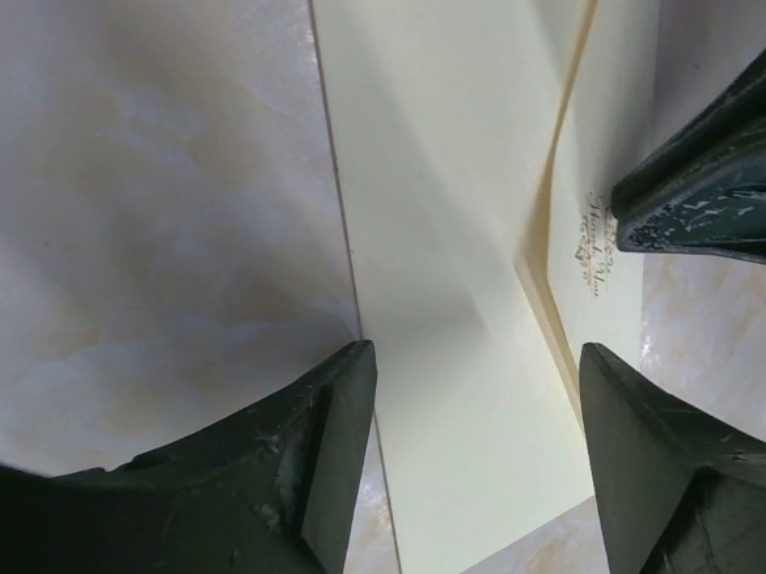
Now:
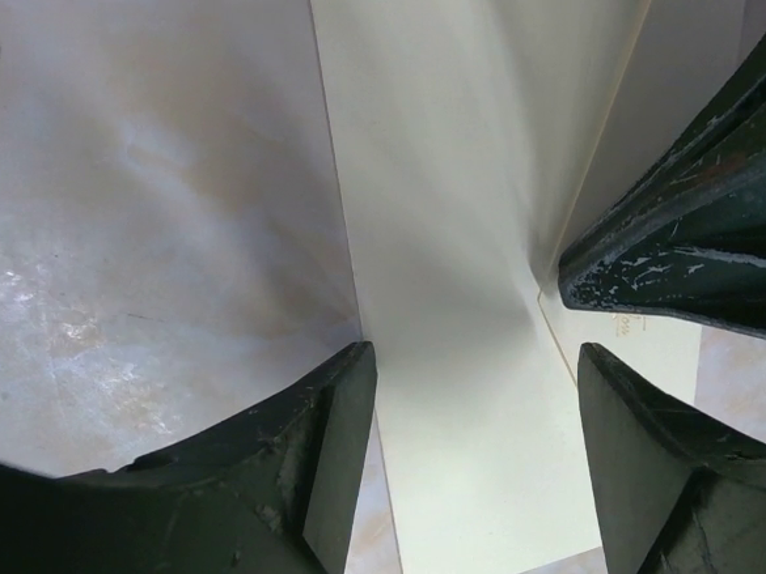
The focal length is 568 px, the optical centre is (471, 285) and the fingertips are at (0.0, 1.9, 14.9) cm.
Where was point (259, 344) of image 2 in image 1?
[260, 330]
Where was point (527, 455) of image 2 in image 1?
[511, 427]
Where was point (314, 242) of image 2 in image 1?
[314, 219]
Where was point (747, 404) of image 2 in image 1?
[684, 351]
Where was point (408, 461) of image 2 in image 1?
[404, 442]
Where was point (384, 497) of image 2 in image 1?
[381, 485]
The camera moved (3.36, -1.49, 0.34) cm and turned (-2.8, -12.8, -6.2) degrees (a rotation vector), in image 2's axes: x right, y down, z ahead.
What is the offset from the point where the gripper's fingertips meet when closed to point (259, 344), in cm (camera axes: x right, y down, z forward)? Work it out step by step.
In image 1: (260, 330)
Lens distortion: small
With the camera's turn undone = (260, 330) rotated by (2.8, 12.8, 6.2) degrees = (394, 285)
Disparity in x = 394 - 259 = 135 px
Pixels from centre = 394 - 471 = -77 px
Depth = (focal length * move right - pixels from centre * move ahead) / disparity = (568 * 3.36 - (-77) * 0.34) / 135 = (1908.48 - (-26.18)) / 135 = 1934.66 / 135 = 14.3 cm
Right of the camera = (x - centre x) * depth / focal length = (259 - 471) * 14.3 / 568 = -5.3 cm
Down from the camera = (y - centre y) * depth / focal length = (344 - 285) * 14.3 / 568 = 1.5 cm
Offset = (right, down, depth) - fingertips = (-5.3, 1.5, 14.3) - (0.0, 1.9, 14.9) = (-5.3, -0.4, -0.6) cm
Would closing now pinch that exact spot? no
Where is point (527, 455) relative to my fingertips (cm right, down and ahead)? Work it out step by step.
In image 1: (511, 427)
Lens distortion: small
With the camera's turn undone = (511, 427) rotated by (2.8, 12.8, 6.2) degrees = (626, 413)
Disparity in x = 626 - 527 = 99 px
Pixels from centre = 626 - 471 = 155 px
Depth = (focal length * move right - pixels from centre * move ahead) / disparity = (568 * 3.36 - 155 * 0.34) / 99 = (1908.48 - 52.7) / 99 = 1855.78 / 99 = 18.7 cm
Right of the camera = (x - centre x) * depth / focal length = (527 - 471) * 18.7 / 568 = 1.8 cm
Down from the camera = (y - centre y) * depth / focal length = (455 - 285) * 18.7 / 568 = 5.6 cm
Offset = (right, down, depth) - fingertips = (1.8, 5.6, 18.7) - (0.0, 1.9, 14.9) = (1.8, 3.7, 3.8) cm
Would closing now pinch that exact spot? no
